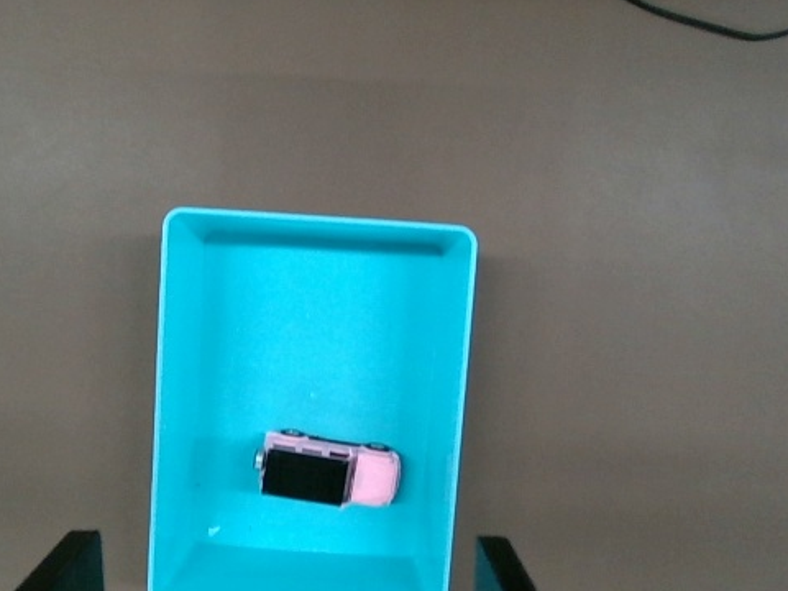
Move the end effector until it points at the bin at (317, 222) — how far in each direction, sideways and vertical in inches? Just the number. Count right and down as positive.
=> 0.0, -3.7
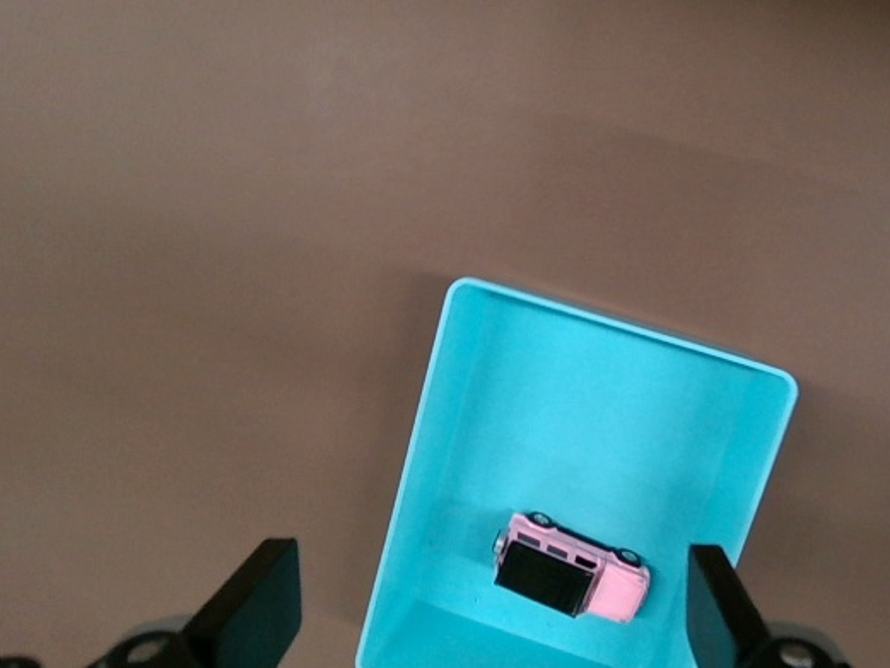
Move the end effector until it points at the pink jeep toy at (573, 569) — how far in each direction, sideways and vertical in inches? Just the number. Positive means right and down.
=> 1.5, 6.8
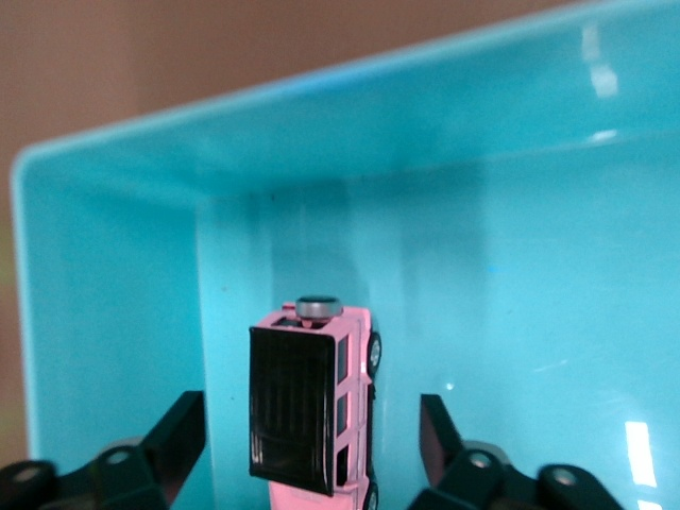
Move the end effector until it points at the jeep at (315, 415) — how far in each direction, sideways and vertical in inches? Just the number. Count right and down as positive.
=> 0.0, 0.3
